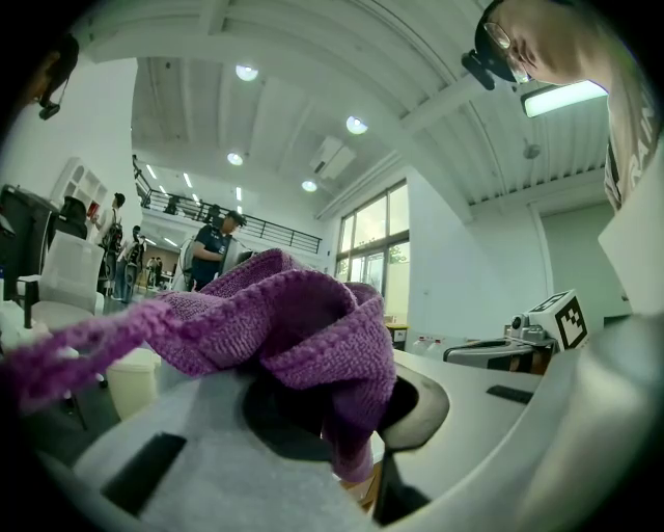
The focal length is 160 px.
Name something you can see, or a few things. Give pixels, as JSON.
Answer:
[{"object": "cloth", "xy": [280, 322]}]

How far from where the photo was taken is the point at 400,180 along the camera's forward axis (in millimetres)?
4079

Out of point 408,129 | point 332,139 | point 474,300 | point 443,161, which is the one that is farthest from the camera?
point 332,139

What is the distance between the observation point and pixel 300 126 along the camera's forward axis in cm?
361.4

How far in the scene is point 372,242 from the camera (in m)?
4.520

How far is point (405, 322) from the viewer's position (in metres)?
3.099

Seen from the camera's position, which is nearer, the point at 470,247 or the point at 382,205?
the point at 470,247

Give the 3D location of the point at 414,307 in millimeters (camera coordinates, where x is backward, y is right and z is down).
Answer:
(-2713, 1443, 810)

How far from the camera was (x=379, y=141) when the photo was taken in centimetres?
364.4

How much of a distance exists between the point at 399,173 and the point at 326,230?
382.3 centimetres

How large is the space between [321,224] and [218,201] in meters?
4.442

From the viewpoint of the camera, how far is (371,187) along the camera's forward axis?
478.8cm

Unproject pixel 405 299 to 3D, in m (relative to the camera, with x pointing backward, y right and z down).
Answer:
(-3.313, 1.517, 0.805)

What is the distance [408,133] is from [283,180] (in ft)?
19.783

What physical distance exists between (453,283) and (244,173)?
292.39 inches

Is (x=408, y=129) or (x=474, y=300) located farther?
(x=474, y=300)

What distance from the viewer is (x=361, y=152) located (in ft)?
13.491

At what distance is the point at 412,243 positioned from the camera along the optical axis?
3.030 meters
